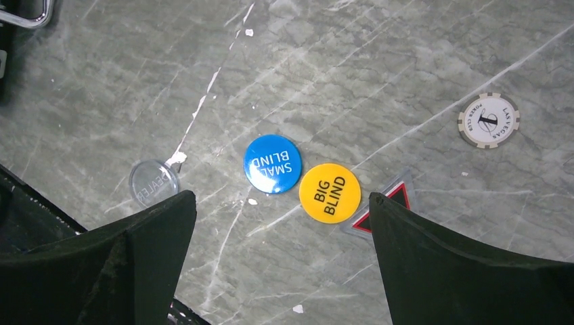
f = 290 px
In the left-right direction, the blue disc is displaced from the claw by 1.1 cm to the left.
